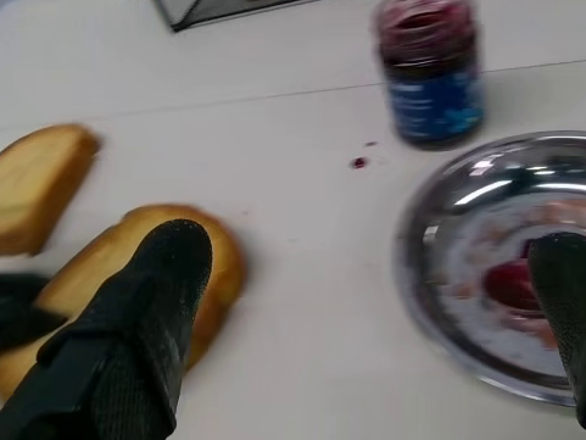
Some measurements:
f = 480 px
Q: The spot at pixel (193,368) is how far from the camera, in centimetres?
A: approx. 24.5 centimetres
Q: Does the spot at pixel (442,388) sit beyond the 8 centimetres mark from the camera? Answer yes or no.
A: yes
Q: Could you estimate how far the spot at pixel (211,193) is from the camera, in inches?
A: approx. 13.1 inches
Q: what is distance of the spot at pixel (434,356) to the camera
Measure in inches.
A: approx. 8.3 inches
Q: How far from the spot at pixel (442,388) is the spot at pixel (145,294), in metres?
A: approx. 0.163 metres
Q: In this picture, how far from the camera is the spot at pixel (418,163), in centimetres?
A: approx. 28.8 centimetres
